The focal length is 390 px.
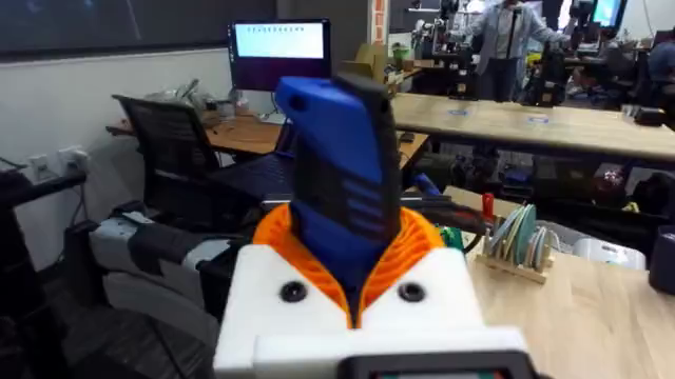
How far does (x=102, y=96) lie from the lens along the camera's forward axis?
1.96 meters

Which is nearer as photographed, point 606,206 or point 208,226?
point 208,226

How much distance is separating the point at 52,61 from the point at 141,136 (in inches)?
19.99

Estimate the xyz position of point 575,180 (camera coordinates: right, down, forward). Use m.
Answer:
(1.566, -0.022, 2.584)

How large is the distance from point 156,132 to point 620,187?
9.200ft

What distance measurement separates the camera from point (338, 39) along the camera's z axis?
2939 millimetres

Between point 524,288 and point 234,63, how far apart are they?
177.9 centimetres

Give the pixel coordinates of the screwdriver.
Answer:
[343, 179]

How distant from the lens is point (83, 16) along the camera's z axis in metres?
1.85

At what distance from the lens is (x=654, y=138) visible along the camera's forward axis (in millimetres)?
2113

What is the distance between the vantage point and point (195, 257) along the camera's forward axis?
1.323 feet

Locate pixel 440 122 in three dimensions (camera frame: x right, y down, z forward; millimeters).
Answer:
(607, -378, 2375)

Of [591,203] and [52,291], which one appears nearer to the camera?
[52,291]

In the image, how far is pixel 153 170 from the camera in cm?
183.1

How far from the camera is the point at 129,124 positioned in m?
1.97

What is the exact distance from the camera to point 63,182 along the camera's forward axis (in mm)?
1021

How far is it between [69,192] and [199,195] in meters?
0.69

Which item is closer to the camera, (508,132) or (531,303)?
(531,303)
